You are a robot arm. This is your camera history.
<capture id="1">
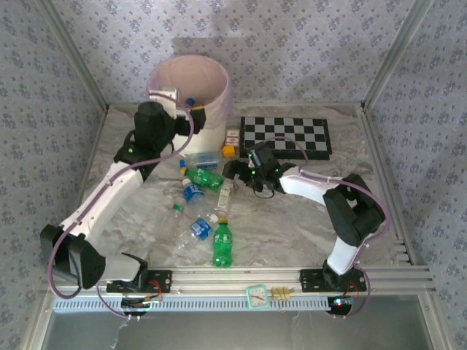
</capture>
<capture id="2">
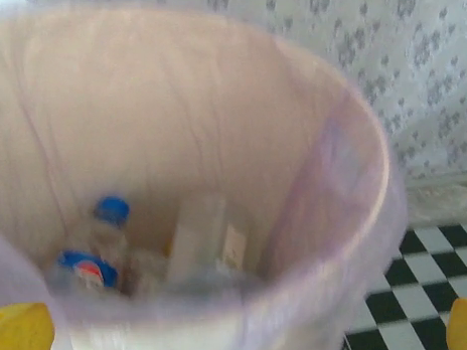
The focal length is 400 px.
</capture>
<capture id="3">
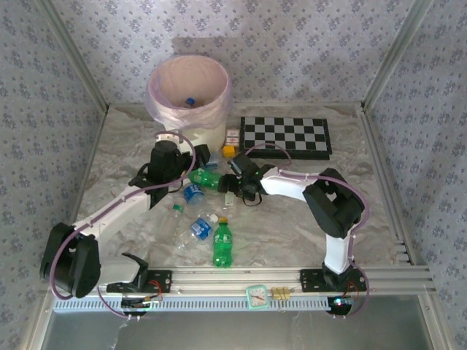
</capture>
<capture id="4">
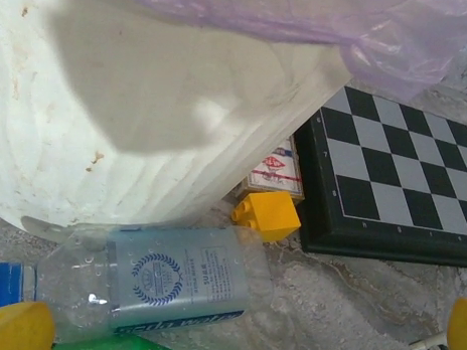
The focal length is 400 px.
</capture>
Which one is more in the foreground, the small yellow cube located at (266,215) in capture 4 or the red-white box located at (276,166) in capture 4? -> The small yellow cube.
